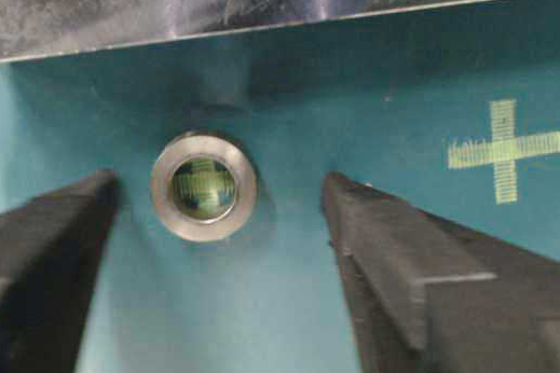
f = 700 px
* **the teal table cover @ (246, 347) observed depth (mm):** 177
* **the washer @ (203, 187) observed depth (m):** 0.17
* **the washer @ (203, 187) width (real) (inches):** 1
